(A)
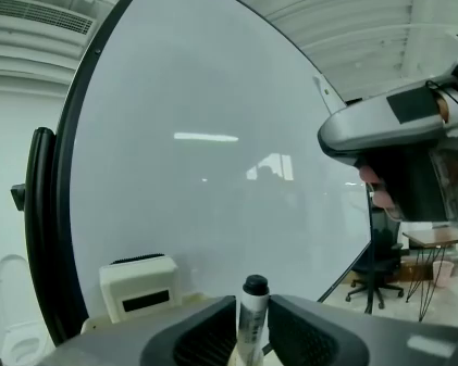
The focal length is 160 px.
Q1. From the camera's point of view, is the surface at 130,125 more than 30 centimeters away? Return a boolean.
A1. False

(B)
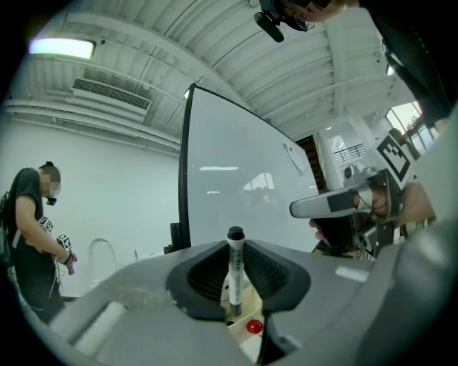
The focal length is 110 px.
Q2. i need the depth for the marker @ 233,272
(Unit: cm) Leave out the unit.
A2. 10.1

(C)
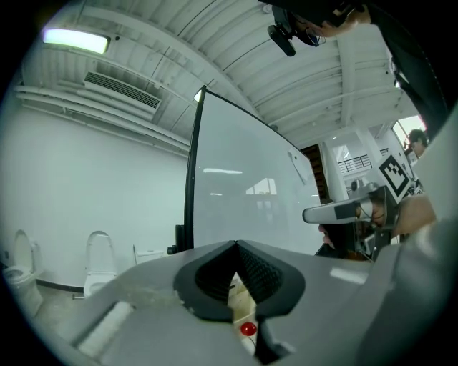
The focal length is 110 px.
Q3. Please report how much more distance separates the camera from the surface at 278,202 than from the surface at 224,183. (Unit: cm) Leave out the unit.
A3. 11.9

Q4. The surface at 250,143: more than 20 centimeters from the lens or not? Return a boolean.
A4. True

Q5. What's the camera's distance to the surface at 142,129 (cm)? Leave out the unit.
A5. 127.9

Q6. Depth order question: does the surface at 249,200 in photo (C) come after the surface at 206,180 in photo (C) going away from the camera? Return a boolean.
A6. True

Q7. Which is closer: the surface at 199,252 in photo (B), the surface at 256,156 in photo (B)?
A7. surface at 199,252 in photo (B)

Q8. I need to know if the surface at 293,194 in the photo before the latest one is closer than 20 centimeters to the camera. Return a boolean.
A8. False

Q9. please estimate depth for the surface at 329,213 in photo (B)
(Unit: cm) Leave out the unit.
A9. 10.0

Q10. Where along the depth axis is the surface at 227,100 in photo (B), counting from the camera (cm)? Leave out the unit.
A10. 45.5

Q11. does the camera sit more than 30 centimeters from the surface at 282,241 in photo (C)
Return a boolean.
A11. True

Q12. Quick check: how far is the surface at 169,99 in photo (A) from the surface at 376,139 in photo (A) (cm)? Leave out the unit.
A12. 21.3

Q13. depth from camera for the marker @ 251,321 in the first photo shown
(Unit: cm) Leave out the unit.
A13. 8.3

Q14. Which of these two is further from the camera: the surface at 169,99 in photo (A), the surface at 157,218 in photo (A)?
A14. surface at 169,99 in photo (A)

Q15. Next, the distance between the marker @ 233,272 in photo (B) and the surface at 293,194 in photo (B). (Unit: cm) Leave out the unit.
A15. 53.1

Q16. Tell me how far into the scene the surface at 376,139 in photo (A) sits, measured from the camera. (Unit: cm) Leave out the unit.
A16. 7.9

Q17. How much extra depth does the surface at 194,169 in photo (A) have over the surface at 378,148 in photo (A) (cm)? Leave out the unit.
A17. 11.1

